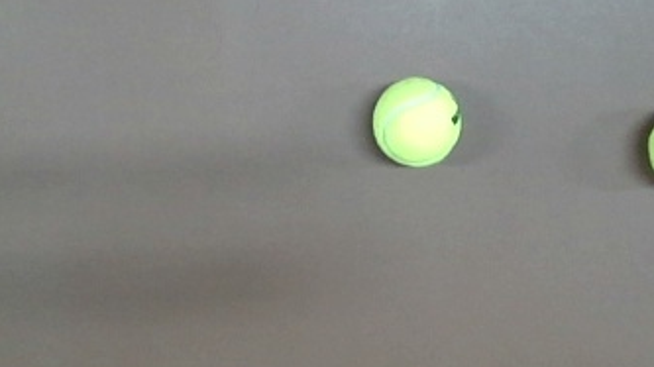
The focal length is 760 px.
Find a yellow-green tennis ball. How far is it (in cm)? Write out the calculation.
Location: (417, 120)
Endpoints: (417, 77), (417, 165)
Apparent size = 165 − 77 = 88 px
Physical size ≈ 6.6 cm
Depth = focal length × physical size / apparent size = 760 × 6.6 / 88 = 57.0 cm
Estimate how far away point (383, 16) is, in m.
0.600
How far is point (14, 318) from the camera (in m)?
0.640
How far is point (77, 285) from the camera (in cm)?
63.5
